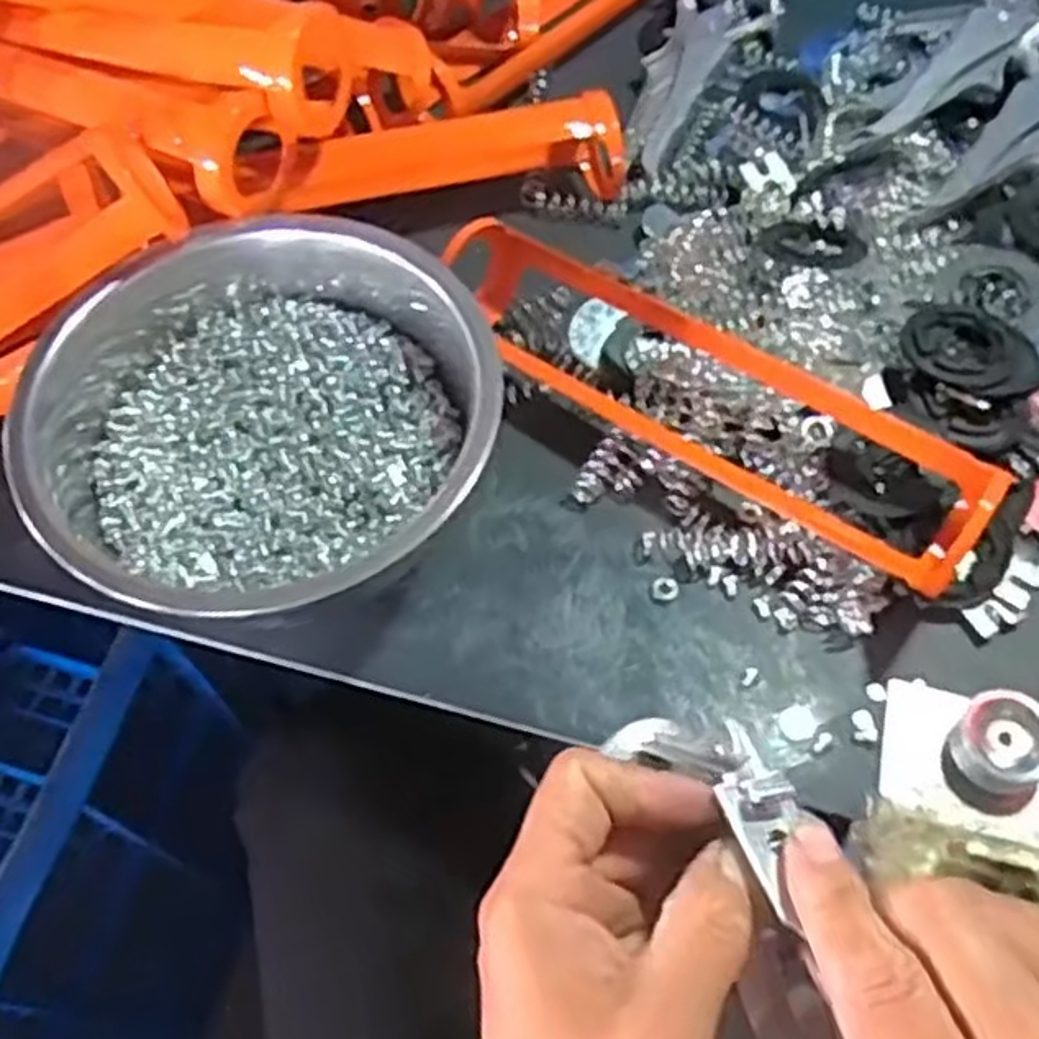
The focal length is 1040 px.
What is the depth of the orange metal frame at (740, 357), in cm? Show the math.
Edges: (441, 256), (986, 530)
Physical span ≈ 25.8 cm
Span in the image = √((986 - 441)² + (530 - 256)²) = 610 px
Distance from the camera = focal length · physical span / span in the image = 1040 · 25.8 / 610 = 44.0 cm
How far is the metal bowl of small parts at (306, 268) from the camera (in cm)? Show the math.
Edges: (4, 418), (501, 418)
Physical span ≈ 20.8 cm
Span in the image = 501 - 4 = 497 px
Distance from the camera = focal length · physical span / span in the image = 1040 · 20.8 / 497 = 43.5 cm
